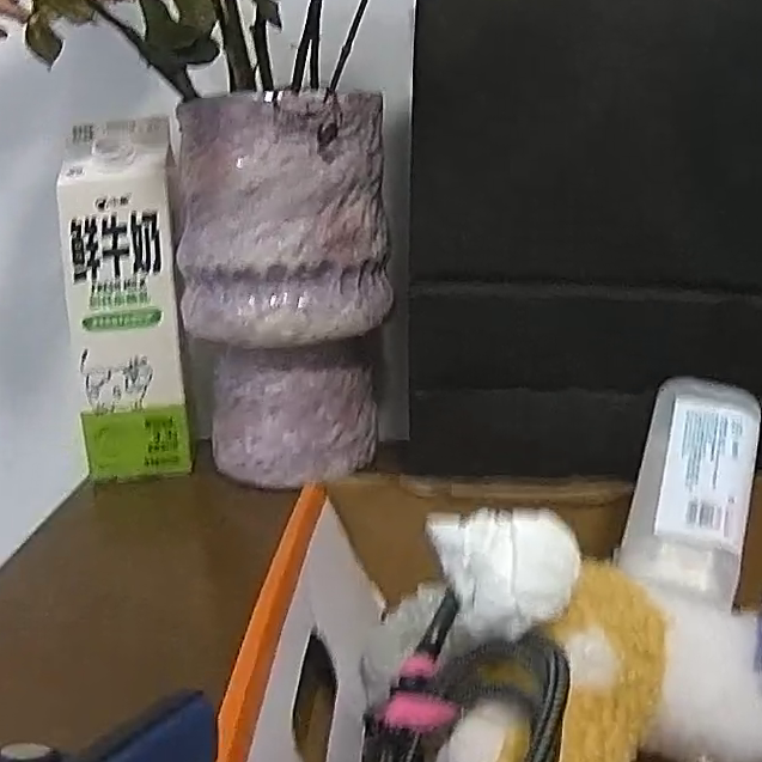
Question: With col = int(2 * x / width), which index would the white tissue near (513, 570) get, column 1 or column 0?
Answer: Column 1.

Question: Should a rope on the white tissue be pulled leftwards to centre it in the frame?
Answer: Yes.

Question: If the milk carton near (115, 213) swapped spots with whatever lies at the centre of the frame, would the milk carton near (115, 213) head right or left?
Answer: Right.

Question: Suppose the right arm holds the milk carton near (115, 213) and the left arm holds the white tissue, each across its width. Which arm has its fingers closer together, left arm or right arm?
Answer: Left arm.

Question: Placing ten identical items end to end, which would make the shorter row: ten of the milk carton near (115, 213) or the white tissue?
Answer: The white tissue.

